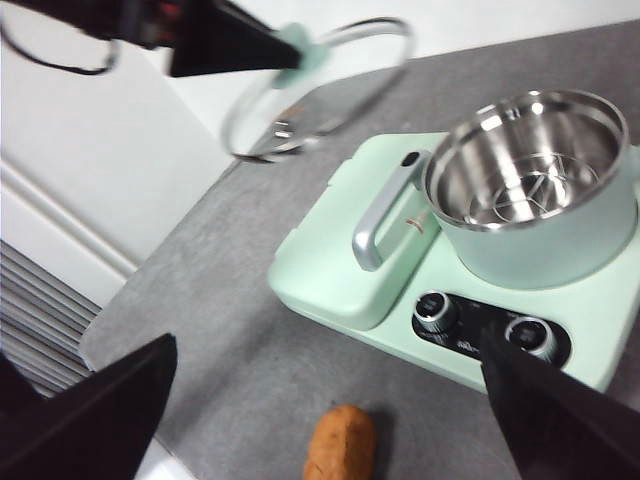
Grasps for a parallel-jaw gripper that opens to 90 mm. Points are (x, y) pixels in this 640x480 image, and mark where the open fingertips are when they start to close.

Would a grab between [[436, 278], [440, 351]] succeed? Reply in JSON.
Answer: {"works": false, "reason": "blocked"}

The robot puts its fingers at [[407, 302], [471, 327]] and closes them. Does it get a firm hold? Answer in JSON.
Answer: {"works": true}

